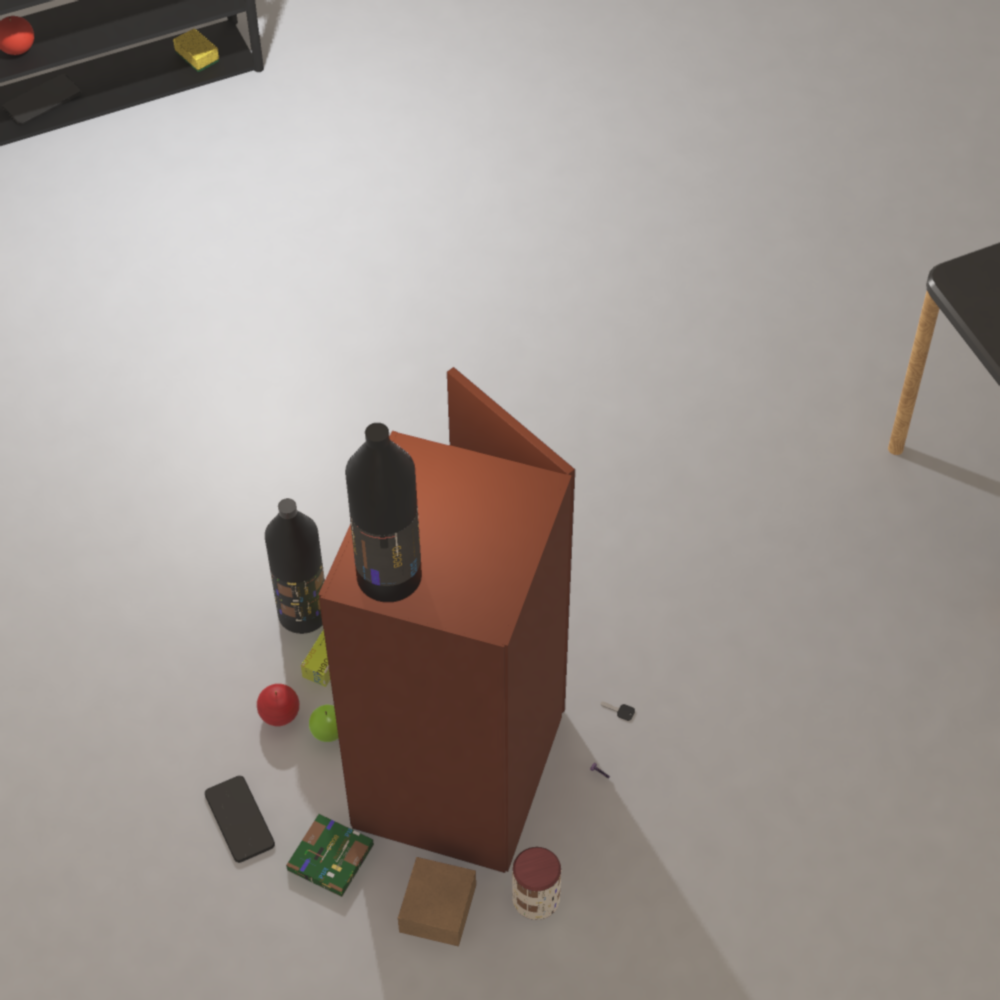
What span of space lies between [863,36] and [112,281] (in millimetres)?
1684

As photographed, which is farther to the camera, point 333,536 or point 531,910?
point 333,536

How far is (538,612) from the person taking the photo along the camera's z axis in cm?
283.1

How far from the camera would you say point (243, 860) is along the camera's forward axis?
3.197 m

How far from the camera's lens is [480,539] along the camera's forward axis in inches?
108.28

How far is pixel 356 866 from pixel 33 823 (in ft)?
1.737

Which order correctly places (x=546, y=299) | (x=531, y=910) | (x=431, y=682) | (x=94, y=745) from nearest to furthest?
(x=431, y=682)
(x=531, y=910)
(x=94, y=745)
(x=546, y=299)

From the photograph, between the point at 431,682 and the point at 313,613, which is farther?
the point at 313,613

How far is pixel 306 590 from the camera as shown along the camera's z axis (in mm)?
3352

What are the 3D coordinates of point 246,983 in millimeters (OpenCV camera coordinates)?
(-386, 736, 3081)

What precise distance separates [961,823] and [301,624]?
1133mm

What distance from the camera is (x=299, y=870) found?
317.0 centimetres

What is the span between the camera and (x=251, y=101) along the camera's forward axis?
423.1cm

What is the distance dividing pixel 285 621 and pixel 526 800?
54.6 cm

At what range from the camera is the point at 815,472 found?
365.2 cm

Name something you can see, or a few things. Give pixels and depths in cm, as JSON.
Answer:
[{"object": "key", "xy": [621, 711], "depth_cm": 335.6}, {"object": "box", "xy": [437, 901], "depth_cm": 310.1}]

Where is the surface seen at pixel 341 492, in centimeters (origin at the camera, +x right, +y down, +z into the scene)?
(-28.4, -1.3, 363.0)

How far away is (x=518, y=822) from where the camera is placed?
10.374 feet
